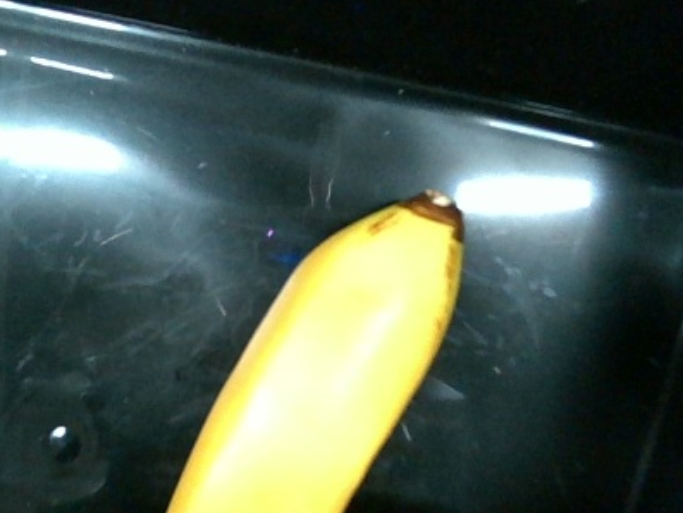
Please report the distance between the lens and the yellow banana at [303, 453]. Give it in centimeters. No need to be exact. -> 13 cm
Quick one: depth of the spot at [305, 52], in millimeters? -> 164 mm
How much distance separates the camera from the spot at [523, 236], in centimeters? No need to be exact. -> 17 cm
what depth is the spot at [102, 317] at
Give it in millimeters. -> 167 mm
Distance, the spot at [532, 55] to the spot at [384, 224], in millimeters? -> 45 mm
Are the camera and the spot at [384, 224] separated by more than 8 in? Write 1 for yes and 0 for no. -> 0
